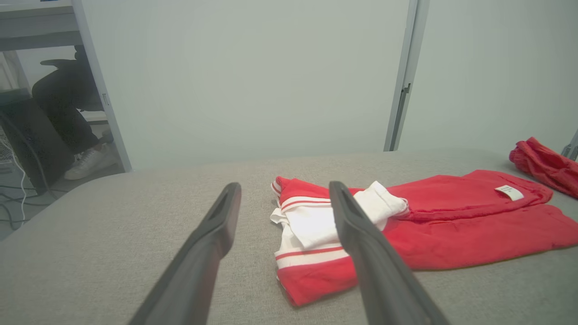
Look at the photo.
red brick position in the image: not in this picture
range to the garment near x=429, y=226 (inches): 10.8
